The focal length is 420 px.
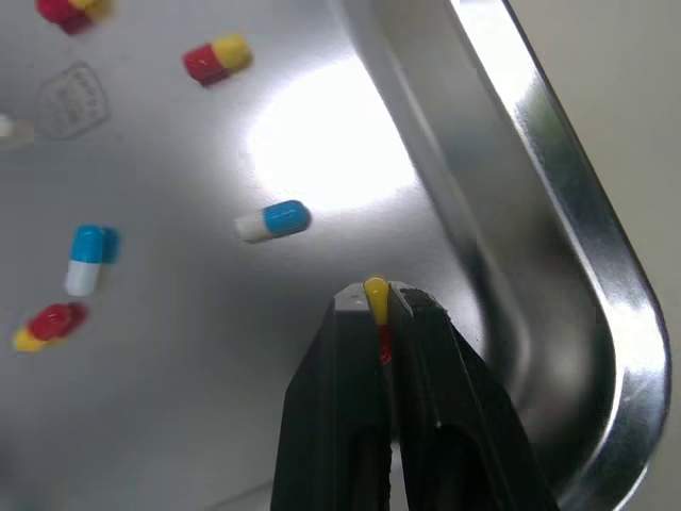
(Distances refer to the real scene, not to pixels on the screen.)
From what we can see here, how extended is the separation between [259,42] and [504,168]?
0.08 metres

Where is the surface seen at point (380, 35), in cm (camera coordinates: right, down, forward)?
(1.0, -6.1, 11.5)

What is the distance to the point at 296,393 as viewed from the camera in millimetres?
67

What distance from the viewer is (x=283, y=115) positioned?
0.392 ft

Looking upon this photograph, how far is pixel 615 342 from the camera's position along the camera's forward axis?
0.276 feet

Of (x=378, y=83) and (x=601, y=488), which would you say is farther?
(x=378, y=83)

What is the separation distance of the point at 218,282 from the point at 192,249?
0.01 m

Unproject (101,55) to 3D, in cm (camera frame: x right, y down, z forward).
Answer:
(-7.4, -6.1, 12.7)

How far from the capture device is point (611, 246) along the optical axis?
84mm

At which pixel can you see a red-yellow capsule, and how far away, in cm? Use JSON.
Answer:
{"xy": [376, 287], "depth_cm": 10.2}

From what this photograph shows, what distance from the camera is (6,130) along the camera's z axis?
13.1cm

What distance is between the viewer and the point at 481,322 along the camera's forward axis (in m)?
0.11

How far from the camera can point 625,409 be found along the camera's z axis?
0.08 metres

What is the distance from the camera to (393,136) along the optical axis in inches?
4.51

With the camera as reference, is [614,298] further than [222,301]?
No

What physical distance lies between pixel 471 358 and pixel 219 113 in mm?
97

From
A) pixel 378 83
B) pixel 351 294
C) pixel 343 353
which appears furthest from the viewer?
pixel 378 83

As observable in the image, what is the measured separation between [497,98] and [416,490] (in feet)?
0.25
